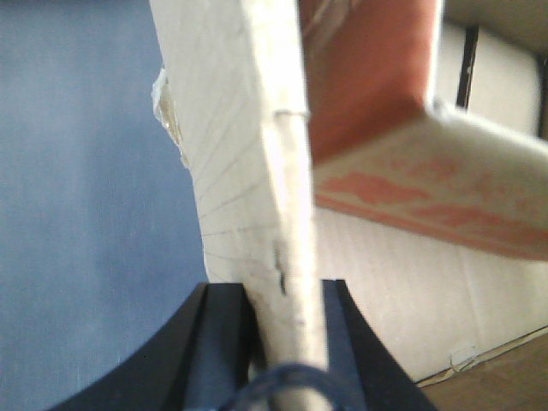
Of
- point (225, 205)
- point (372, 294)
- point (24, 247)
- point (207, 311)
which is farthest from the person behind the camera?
point (24, 247)

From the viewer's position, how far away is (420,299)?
0.269m

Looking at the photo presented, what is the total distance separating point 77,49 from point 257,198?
1.997 feet

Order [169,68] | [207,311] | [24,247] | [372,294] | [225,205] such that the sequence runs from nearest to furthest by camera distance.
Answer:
[207,311] → [225,205] → [169,68] → [372,294] → [24,247]

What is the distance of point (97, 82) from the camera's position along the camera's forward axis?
0.606 m

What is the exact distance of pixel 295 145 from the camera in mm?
79

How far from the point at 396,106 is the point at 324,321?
0.232ft

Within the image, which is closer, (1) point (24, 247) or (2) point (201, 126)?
(2) point (201, 126)

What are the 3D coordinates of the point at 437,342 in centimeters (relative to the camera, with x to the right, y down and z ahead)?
(11.0, 9.9, 27.0)

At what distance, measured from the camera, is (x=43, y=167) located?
0.526m

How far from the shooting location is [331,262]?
0.257m

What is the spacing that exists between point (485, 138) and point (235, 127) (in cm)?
7.7

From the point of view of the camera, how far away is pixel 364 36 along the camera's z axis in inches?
5.70

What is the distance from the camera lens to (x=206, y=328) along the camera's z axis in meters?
0.088

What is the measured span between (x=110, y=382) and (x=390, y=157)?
0.380 ft

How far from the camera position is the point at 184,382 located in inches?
2.83

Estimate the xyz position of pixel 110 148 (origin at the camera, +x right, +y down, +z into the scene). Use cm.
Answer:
(-20.4, -5.2, 56.3)

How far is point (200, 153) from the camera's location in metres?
0.150

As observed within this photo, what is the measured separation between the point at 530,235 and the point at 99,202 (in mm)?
457

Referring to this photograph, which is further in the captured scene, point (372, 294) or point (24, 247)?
point (24, 247)

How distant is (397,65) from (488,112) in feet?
0.632

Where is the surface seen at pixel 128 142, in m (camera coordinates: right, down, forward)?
(-0.182, -0.061, 0.571)

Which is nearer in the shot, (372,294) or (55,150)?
(372,294)
